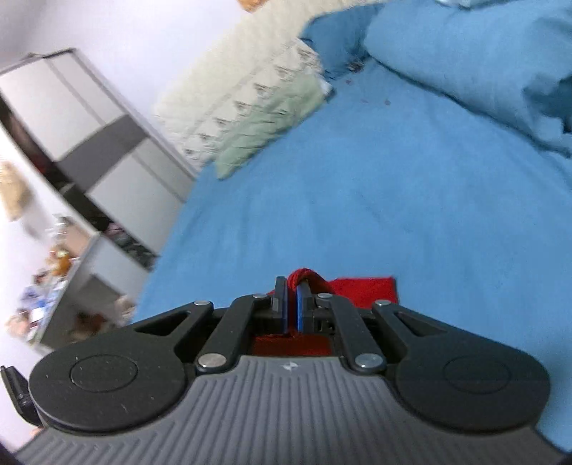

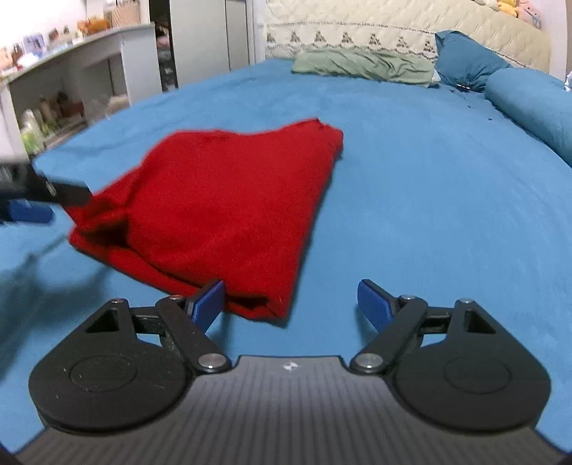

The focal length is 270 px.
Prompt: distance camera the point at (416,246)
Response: around 18.4 centimetres

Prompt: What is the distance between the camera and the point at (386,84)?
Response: around 84.4 centimetres

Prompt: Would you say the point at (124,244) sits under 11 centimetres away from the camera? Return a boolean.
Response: false

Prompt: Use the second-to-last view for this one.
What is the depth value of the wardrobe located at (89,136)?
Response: around 106.9 centimetres

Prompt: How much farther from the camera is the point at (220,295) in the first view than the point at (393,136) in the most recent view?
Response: 18.6 centimetres

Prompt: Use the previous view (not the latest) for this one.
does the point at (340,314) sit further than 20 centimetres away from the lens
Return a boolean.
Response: false

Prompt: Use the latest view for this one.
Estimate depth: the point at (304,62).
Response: around 99.8 centimetres

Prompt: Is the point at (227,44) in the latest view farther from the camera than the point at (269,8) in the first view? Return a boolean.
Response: true

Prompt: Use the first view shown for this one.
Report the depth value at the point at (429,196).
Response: around 41.2 centimetres

